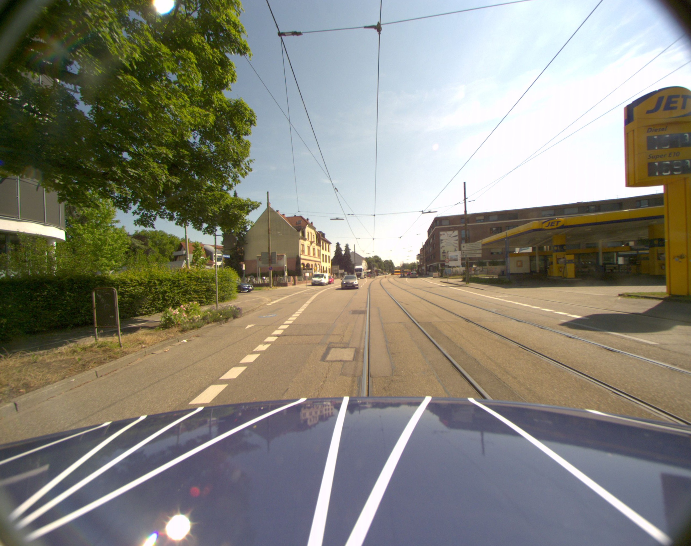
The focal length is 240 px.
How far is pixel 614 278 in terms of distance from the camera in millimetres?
21025

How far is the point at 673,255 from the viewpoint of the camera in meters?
9.52

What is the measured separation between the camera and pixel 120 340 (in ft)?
21.4

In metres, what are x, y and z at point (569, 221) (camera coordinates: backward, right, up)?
(-20.37, 18.65, 4.53)

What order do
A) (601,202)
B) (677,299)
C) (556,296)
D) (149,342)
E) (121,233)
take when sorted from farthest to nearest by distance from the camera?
(601,202) → (121,233) → (556,296) → (677,299) → (149,342)

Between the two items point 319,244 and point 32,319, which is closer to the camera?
point 32,319

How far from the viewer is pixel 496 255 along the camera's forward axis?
6675 cm

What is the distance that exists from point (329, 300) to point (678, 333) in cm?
1297

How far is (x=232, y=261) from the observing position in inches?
1922

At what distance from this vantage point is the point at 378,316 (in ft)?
30.1

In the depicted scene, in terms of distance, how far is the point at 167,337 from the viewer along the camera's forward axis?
6348 millimetres

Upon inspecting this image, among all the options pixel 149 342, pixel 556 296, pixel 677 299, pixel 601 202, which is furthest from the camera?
pixel 601 202

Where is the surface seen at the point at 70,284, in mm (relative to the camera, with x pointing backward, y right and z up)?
(-7314, -8320, -269)

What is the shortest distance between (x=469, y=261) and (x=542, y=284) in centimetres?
5181

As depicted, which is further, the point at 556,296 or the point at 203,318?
the point at 556,296

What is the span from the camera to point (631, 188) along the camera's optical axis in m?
9.75

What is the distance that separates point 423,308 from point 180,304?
11.2 metres

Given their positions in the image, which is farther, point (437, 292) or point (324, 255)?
point (324, 255)

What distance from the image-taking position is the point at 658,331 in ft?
19.6

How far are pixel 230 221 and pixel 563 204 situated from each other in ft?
267

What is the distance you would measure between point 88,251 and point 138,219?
1467 centimetres

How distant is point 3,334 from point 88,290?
6.46 feet

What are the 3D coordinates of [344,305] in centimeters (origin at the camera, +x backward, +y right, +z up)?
(-1232, -12, -152)
